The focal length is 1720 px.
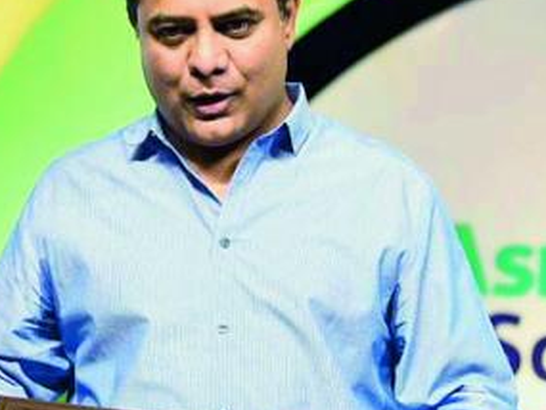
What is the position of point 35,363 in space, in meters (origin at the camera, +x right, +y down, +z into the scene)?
(-0.35, 0.23, 2.54)

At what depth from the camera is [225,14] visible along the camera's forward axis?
2.51m

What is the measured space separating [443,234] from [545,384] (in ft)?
4.61

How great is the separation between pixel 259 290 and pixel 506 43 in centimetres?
172

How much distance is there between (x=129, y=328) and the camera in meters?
2.44

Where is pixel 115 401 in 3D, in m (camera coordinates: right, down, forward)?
(-0.22, 0.28, 2.42)

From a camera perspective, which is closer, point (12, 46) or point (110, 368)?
point (110, 368)

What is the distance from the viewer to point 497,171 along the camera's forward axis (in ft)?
13.0

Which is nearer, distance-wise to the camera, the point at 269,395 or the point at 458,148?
the point at 269,395

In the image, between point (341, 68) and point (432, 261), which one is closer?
point (432, 261)

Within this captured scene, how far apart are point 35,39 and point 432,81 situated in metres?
0.92

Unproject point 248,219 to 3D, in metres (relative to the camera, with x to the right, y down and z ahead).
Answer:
(-0.04, 0.02, 2.51)

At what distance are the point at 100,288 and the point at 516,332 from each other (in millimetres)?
1644

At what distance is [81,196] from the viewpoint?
2.59 metres

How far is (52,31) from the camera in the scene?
156 inches

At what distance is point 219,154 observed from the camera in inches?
102

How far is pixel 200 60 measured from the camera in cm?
249

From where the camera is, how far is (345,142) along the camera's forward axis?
262 centimetres

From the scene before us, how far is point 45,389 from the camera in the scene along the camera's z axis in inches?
102

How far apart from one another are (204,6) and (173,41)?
0.07 metres

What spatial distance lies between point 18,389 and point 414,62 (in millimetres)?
1733
